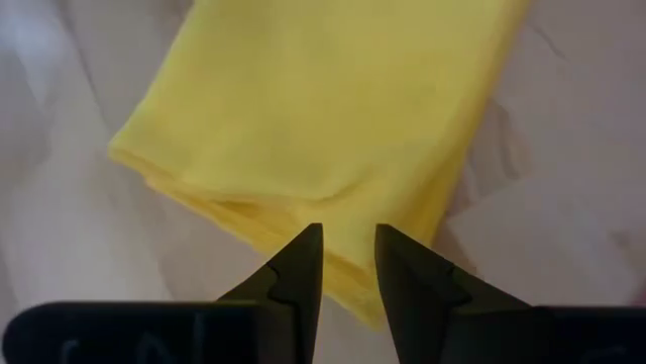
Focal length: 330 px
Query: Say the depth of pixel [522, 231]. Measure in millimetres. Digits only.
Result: 129
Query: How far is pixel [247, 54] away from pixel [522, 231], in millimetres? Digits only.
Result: 152
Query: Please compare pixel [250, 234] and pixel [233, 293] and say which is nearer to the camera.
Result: pixel [233, 293]
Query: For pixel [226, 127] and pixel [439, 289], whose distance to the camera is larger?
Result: pixel [226, 127]
